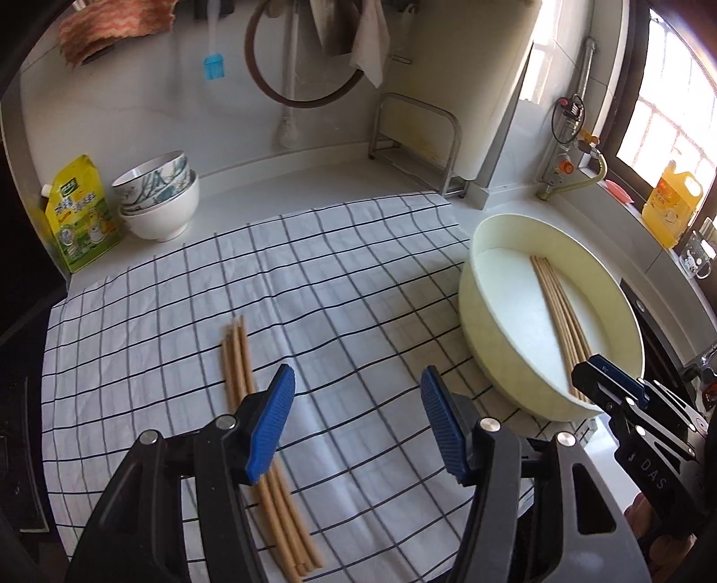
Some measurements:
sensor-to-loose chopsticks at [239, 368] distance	226 mm.
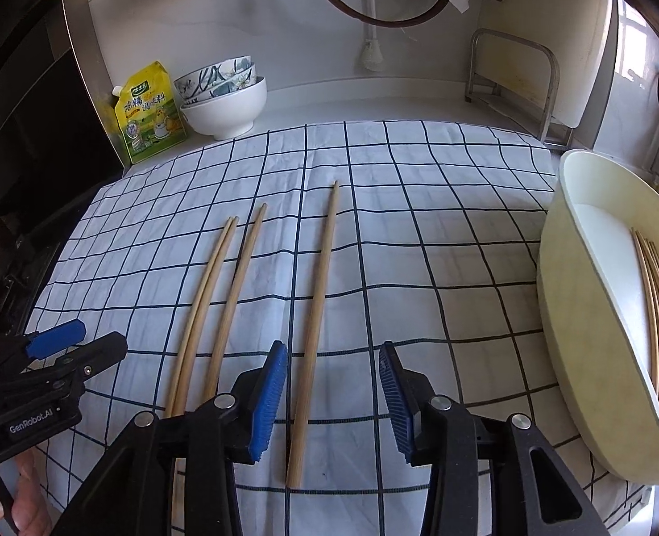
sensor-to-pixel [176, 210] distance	260 mm.
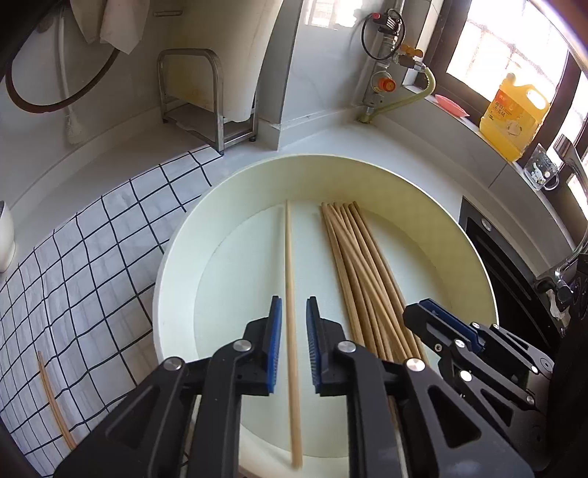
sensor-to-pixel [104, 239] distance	201 mm.
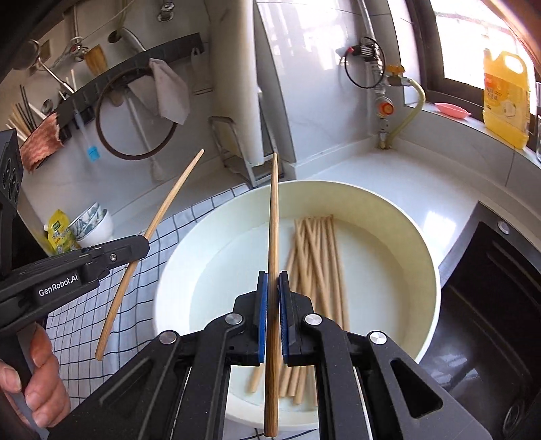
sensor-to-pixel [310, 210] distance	302 mm.
